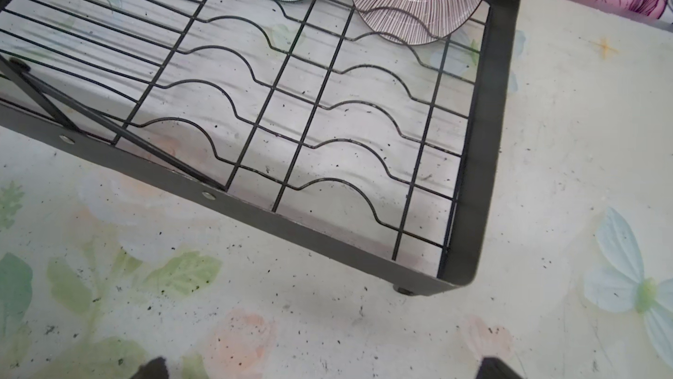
<question>Which direction should the gripper move sideways to line up with the dish rack @ (491, 143)?
[a] left [b] right</question>
<answer>b</answer>
<question>Quick question: up or down in the image to get the gripper away from the dish rack @ (491, 143)?
[a] down [b] up</question>
<answer>a</answer>
